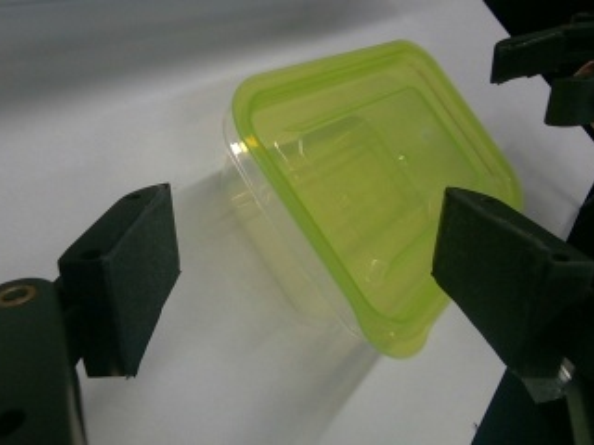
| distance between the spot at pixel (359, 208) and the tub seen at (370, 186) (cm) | 2 |
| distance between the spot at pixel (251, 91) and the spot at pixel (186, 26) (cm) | 9 |
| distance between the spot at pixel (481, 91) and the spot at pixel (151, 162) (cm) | 33 |
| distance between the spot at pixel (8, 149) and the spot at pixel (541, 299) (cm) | 17 |
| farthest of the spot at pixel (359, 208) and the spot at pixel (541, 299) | spot at pixel (359, 208) |
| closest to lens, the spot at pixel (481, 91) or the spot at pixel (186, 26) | spot at pixel (186, 26) |
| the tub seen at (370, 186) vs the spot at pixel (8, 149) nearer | spot at pixel (8, 149) |
